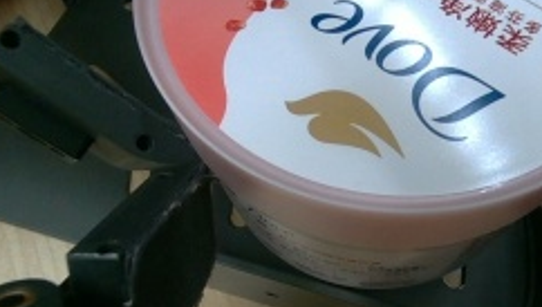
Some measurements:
How do pixel (417, 99) and pixel (34, 45) compare, which is closer to the camera?
pixel (417, 99)

closer one? the tub located at (402, 68) / pixel (153, 25)
the tub located at (402, 68)

Which is nearest the camera out of pixel (59, 124) and pixel (175, 285)?
pixel (175, 285)

